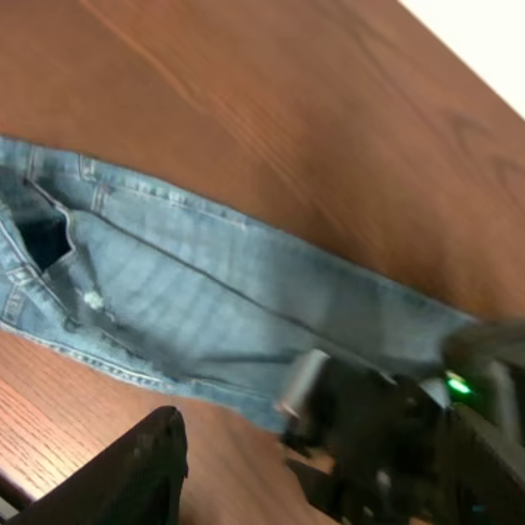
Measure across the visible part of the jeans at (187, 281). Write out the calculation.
True size ≈ 19.9 cm
Edges: (143, 385), (220, 204)
Apparent size = √((220 − 143)² + (385 − 204)²) = 197 px
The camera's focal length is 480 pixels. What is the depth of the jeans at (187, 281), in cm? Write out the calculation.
Depth = focal length × true size / apparent size = 480 × 19.9 / 197 = 48.5 cm
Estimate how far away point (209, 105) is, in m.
0.543
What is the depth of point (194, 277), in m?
0.481
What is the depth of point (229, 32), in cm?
57.7
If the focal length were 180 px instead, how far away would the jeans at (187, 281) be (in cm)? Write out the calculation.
Depth = focal length × true size / apparent size = 180 × 19.9 / 197 = 18.2 cm
